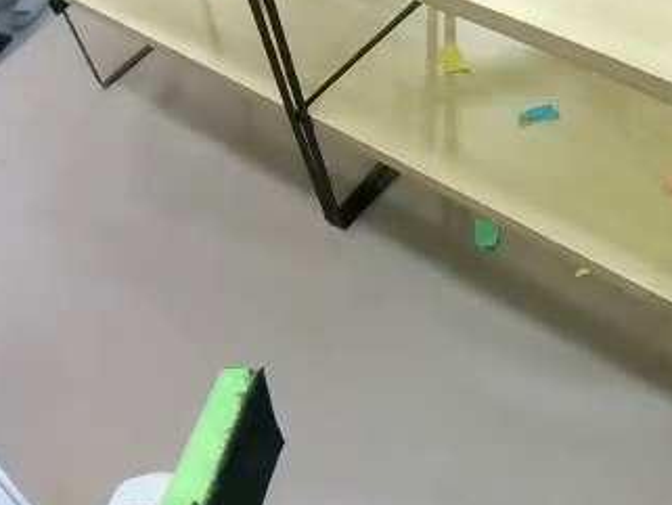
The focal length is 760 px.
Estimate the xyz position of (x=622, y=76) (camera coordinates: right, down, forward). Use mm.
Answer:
(139, -86, 344)

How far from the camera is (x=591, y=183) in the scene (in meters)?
0.515

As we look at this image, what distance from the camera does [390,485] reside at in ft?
1.945

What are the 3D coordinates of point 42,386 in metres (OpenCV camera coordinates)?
(-0.294, 0.135, 0.713)

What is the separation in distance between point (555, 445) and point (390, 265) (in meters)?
0.228

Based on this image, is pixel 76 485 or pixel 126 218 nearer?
pixel 76 485

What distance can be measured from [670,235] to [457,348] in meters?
0.228

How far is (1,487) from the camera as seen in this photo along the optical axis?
818 millimetres

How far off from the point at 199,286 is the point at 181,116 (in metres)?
0.239

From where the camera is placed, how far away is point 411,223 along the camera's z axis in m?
0.726

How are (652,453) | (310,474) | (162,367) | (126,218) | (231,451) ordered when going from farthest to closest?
(126,218) → (162,367) → (310,474) → (652,453) → (231,451)

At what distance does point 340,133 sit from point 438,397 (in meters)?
0.233

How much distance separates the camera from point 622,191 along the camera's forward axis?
0.504 m

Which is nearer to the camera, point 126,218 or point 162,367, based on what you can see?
point 162,367

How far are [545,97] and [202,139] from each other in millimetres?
423

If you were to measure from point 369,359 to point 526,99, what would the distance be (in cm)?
26.0

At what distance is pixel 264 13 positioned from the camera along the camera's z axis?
1.723 ft

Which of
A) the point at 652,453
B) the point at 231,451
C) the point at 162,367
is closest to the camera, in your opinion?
the point at 231,451

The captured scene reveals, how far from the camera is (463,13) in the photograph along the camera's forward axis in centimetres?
39.2

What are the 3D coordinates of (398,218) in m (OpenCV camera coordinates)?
(0.060, -0.032, 0.731)

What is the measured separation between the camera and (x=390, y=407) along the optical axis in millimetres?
629

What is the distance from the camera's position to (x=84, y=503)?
63.7 cm

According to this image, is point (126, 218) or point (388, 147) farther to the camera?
point (126, 218)
